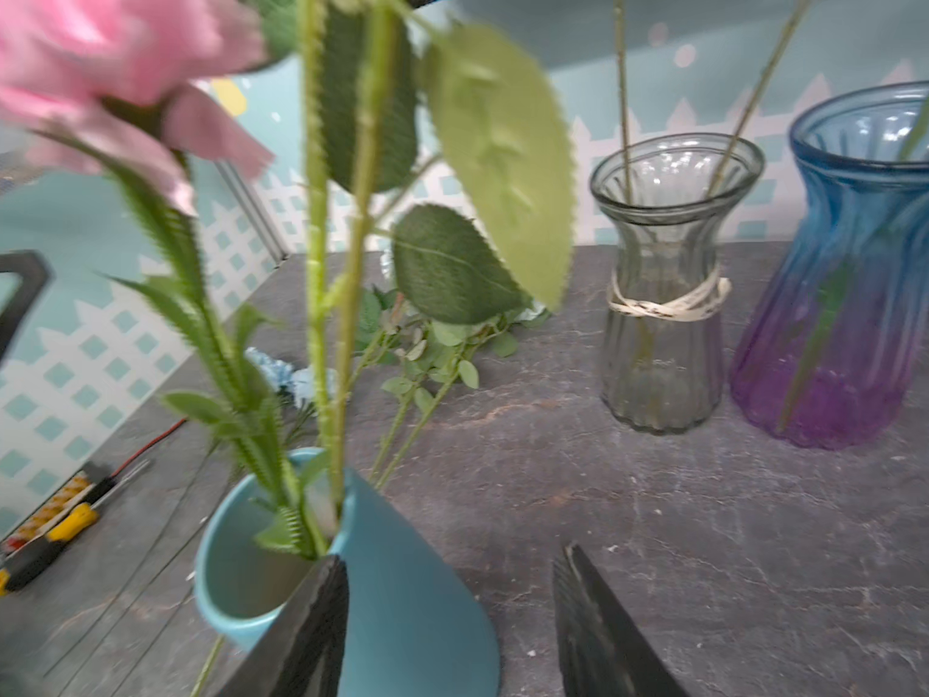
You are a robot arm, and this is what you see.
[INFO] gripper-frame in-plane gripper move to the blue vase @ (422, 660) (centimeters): left by 1.1 / down by 12.3
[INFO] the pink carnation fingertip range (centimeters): 13.2
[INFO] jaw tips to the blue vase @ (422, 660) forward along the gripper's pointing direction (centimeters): 5.2
